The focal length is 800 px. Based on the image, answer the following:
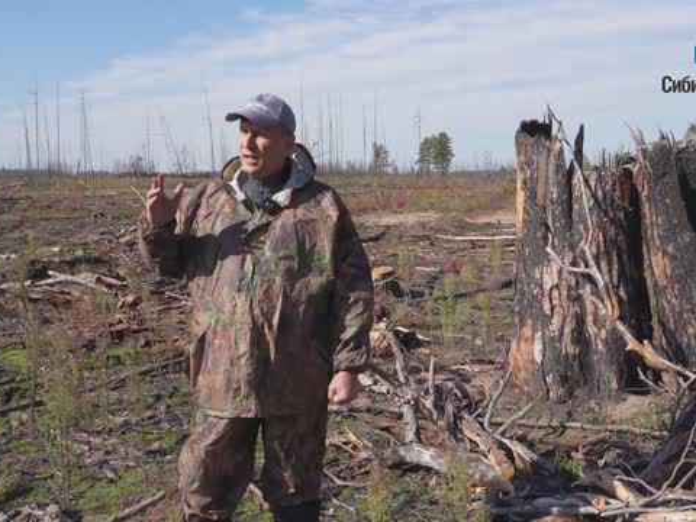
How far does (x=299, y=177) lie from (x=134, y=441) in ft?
7.93

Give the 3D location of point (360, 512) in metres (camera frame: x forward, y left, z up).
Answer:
(3.62, -0.06, -1.14)

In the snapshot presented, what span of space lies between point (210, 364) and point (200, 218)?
1.72ft

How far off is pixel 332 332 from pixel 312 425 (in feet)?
1.09

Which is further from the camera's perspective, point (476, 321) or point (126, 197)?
point (126, 197)

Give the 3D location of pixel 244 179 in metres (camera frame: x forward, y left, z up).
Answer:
(2.85, 0.37, 0.29)

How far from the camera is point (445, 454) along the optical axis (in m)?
3.87

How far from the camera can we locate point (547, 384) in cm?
490

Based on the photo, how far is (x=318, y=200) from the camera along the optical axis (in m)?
2.79

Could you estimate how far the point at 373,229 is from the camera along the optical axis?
14.8m

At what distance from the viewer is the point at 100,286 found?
7.63 metres

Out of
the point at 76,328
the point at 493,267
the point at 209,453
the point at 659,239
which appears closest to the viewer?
the point at 209,453

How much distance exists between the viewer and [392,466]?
4019mm

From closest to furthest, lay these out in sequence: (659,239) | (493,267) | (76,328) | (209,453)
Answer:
(209,453), (659,239), (76,328), (493,267)

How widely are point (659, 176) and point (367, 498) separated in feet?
8.88

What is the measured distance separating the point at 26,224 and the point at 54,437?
13167mm

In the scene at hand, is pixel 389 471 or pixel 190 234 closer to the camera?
pixel 190 234

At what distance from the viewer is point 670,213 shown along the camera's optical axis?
4829 mm

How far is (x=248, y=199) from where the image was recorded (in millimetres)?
2800

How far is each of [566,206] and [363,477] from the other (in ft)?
6.91

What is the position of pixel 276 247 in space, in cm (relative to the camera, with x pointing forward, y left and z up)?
(270, 24, 5)

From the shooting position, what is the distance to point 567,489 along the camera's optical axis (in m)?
3.65
